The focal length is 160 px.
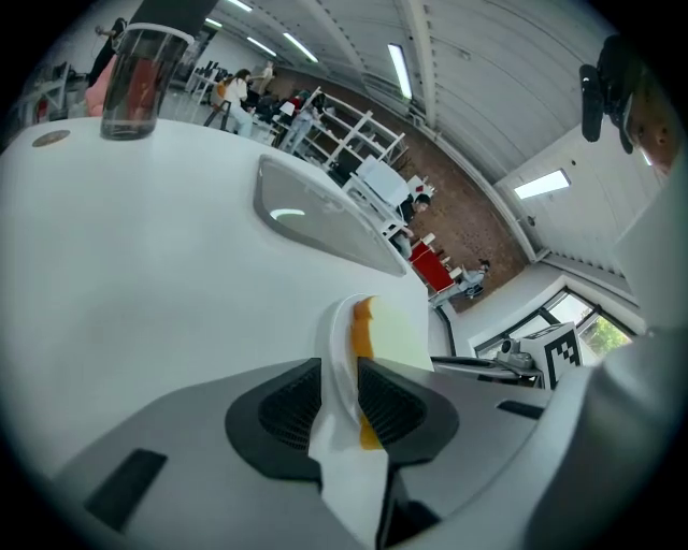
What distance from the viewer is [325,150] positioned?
10.694 feet

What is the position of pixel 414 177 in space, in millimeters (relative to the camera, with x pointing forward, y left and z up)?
(2652, -1387, 1954)

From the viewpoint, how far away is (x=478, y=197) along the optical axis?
2.616 meters

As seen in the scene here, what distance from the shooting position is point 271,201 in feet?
0.617

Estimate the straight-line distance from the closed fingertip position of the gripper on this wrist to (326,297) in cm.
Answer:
6.9

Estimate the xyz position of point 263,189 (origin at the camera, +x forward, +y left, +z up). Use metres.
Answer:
(0.194, 0.107, 0.124)

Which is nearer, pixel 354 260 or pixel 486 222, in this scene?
pixel 354 260

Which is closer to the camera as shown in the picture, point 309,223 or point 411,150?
point 309,223

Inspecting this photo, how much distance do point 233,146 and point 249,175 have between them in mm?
125

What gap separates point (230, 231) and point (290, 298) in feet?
0.274

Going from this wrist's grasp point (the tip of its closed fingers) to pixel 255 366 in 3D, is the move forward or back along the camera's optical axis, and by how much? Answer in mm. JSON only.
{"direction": "back", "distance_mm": 26}

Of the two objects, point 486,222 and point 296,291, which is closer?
point 296,291

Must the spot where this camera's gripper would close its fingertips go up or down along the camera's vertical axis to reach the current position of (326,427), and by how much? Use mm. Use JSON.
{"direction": "down", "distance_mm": 45}

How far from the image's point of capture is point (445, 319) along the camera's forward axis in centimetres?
345.1

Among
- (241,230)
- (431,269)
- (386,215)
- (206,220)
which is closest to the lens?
(206,220)

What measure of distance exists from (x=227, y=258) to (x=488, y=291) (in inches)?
179.28

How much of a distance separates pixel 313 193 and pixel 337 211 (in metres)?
0.062

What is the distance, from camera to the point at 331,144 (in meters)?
3.219

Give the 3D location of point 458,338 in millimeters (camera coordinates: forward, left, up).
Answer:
(2873, -2453, -1248)

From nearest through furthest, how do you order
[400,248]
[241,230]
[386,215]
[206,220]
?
[206,220]
[241,230]
[386,215]
[400,248]

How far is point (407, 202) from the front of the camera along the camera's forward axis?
92.40 inches

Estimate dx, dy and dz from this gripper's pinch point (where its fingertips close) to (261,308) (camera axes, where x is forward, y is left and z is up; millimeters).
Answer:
(1, 66, 32)

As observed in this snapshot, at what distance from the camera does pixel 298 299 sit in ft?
0.455

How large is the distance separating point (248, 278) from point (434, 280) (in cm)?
350.7

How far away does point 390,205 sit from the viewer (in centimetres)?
157.7

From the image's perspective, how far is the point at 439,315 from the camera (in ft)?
11.154

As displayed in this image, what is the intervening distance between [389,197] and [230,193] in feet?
4.507
